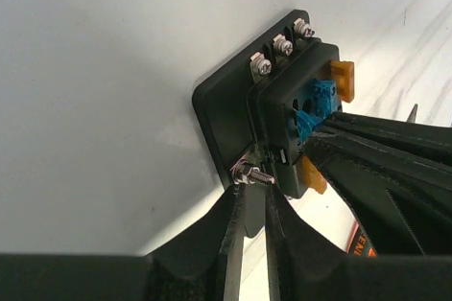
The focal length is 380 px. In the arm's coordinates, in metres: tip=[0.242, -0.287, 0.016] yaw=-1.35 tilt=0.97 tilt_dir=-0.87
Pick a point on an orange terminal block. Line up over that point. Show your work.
Orange terminal block: pixel (343, 69)
Where the gripper would land: (238, 187)
Gap right in the image ≈ 0.045 m
Gap up in the image ≈ 0.040 m
Image right, in the arm's axes = (cos(yaw), sin(yaw)) = (cos(-1.35), sin(-1.35)) = (0.219, -0.976)
Image up, in the arm's axes = (-sin(yaw), cos(yaw)) = (0.976, 0.219)
Move = gap right · image right + gap up · image up = 0.045 · (0.219, -0.976) + 0.040 · (0.976, 0.219) = (0.049, -0.035) m
Goal = tip + move = (0.242, -0.287) + (0.049, -0.035) = (0.291, -0.322) m
Distance to move = √(0.049² + (-0.035)²) = 0.060 m
Lined up to begin with (within 0.02 m)? 0.060 ≥ 0.02, so no
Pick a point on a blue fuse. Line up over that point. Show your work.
Blue fuse: pixel (323, 88)
Where the gripper would land: (238, 187)
Gap right in the image ≈ 0.033 m
Gap up in the image ≈ 0.035 m
Image right, in the arm's axes = (cos(yaw), sin(yaw)) = (cos(-1.35), sin(-1.35)) = (0.219, -0.976)
Image up, in the arm's axes = (-sin(yaw), cos(yaw)) = (0.976, 0.219)
Move = gap right · image right + gap up · image up = 0.033 · (0.219, -0.976) + 0.035 · (0.976, 0.219) = (0.041, -0.025) m
Goal = tip + move = (0.242, -0.287) + (0.041, -0.025) = (0.283, -0.312) m
Distance to move = √(0.041² + (-0.025)²) = 0.048 m
Lined up to begin with (within 0.02 m)? 0.048 ≥ 0.02, so no
